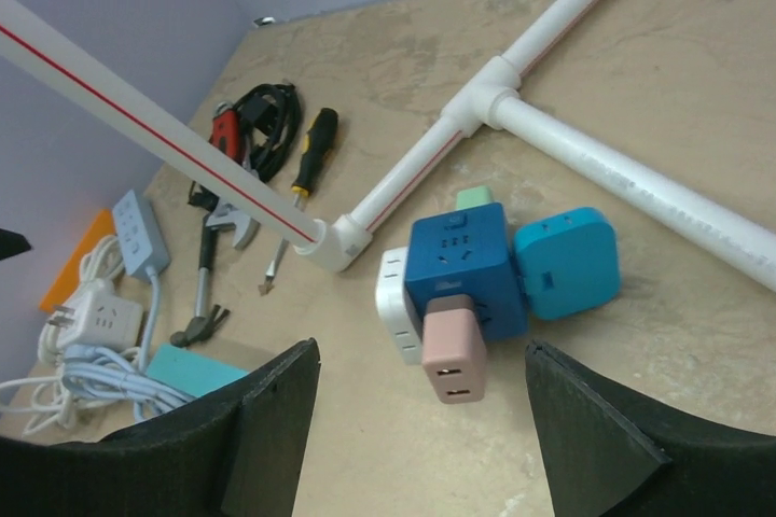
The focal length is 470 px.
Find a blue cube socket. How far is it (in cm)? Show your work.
Pixel: (458, 255)
Edges: (407, 290), (513, 267)
Size in the image = √((513 - 407)² + (290 - 267)²) = 108 px
True size ≈ 5.9 cm
Depth = focal length × true size / size in the image = 470 × 5.9 / 108 = 25.7 cm
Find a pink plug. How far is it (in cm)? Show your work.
Pixel: (452, 336)
Edges: (454, 295), (454, 403)
Size in the image = 403 - 295 = 108 px
True size ≈ 5.7 cm
Depth = focal length × true size / size in the image = 470 × 5.7 / 108 = 24.8 cm
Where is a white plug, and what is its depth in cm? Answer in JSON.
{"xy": [100, 320], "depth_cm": 49.2}
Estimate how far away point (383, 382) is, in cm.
34.4
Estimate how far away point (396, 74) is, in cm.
51.0
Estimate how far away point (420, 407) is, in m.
0.32
